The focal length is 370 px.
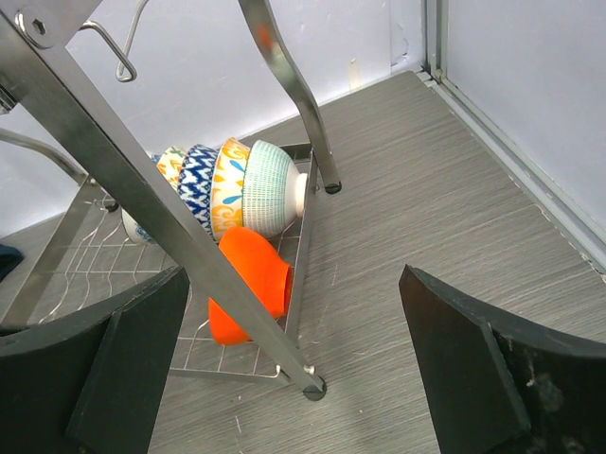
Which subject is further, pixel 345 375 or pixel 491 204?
pixel 491 204

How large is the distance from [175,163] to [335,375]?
275 millimetres

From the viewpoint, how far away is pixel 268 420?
35.6cm

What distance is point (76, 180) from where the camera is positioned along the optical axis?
22.97 inches

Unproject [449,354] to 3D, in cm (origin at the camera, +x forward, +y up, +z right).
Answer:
(10.3, -3.4, 4.2)

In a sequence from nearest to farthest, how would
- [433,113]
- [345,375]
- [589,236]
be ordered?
[345,375] < [589,236] < [433,113]

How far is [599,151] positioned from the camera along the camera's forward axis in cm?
37.9

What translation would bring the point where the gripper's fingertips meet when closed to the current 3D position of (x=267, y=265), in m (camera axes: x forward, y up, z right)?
(0.177, -0.012, -0.025)

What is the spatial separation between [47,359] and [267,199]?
0.308 m

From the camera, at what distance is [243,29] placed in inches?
21.00

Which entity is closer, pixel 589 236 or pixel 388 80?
pixel 589 236

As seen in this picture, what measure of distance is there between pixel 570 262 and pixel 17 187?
2.617 ft

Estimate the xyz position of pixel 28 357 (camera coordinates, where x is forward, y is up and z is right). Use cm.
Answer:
(6.4, -2.2, -4.7)

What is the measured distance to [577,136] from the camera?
0.401 metres

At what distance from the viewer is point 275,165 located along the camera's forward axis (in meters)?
0.376

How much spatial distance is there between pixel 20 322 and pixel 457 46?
75.1cm

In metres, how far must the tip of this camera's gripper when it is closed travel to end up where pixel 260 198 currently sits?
0.229

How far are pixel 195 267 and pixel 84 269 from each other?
18.54 inches

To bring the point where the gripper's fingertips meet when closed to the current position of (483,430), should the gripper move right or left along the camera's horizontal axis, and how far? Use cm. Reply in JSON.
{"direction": "right", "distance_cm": 4.5}

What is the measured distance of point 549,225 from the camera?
38.6 centimetres

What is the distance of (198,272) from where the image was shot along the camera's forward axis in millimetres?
179

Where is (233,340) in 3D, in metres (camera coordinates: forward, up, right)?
(0.321, -0.094, -0.056)

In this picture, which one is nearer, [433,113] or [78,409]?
[78,409]

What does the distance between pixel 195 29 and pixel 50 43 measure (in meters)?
0.482

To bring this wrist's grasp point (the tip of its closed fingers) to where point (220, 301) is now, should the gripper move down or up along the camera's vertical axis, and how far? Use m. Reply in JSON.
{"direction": "down", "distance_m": 0.020}

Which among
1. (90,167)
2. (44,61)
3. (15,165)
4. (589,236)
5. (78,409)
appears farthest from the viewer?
(15,165)

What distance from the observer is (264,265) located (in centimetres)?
32.3
